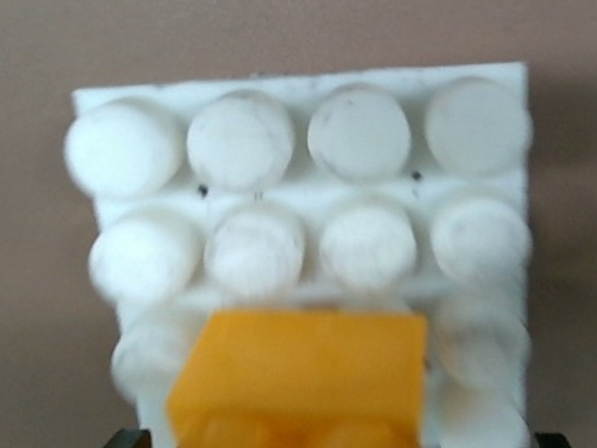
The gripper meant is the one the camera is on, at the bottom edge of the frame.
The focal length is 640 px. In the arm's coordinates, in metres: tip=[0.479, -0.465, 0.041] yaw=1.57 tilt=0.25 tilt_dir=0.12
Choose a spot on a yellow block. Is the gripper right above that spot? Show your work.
Yellow block: at (298, 402)
Spot straight below the gripper: (345, 446)
Offset right in the image ≈ -0.010 m
Offset up in the image ≈ 0.019 m
Image right, in the arm's axes = (cos(yaw), sin(yaw)) = (cos(1.57), sin(1.57)) = (0.001, 1.000)
Image up, in the arm's axes = (-sin(yaw), cos(yaw)) = (-1.000, 0.001)
Move = offset right · image right + offset up · image up = -0.010 · (0.001, 1.000) + 0.019 · (-1.000, 0.001) = (-0.019, -0.010) m
New position = tip + move = (0.479, -0.465) + (-0.019, -0.010) = (0.460, -0.475) m
Distance to move = √((-0.019)² + (-0.010)²) = 0.021 m
Lined up (within 0.02 m)? 0.021 ≥ 0.02, so no
